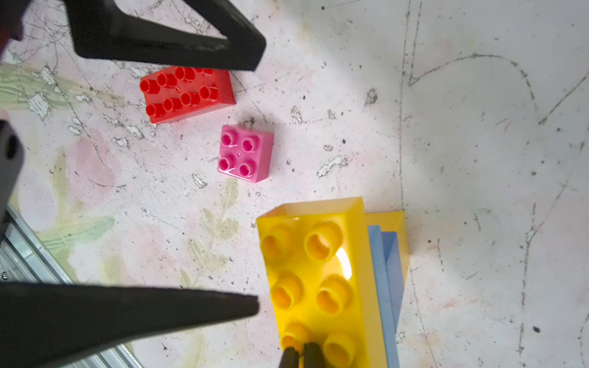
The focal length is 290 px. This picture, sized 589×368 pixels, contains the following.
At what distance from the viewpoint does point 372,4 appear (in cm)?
17.6

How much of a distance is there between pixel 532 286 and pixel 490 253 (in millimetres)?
29

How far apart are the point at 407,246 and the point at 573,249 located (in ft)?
0.292

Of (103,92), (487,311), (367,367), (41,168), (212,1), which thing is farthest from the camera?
(41,168)

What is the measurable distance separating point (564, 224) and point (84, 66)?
14.50 inches

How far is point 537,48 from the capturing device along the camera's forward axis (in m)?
0.154

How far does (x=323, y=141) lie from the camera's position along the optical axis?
0.200m

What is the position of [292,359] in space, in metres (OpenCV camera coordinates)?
(0.000, 0.048, 0.084)

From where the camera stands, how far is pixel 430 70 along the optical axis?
17.2cm

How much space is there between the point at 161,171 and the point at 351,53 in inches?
6.93

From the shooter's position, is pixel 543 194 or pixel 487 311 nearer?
pixel 543 194

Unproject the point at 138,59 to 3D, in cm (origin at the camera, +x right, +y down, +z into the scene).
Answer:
(-6.8, -5.0, 12.9)

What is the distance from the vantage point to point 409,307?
199mm

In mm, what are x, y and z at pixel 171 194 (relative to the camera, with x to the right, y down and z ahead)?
(-106, 9, 252)

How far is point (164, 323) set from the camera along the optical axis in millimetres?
62

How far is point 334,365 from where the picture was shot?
88 millimetres

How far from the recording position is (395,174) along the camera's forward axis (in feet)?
0.617

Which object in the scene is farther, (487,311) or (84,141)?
(84,141)

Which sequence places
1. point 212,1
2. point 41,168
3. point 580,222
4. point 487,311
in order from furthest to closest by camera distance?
point 41,168 > point 487,311 > point 580,222 > point 212,1

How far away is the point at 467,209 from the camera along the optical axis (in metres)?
0.177

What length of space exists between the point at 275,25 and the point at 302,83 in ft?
0.129

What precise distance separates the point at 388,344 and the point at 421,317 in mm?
110

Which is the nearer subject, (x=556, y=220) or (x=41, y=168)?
(x=556, y=220)
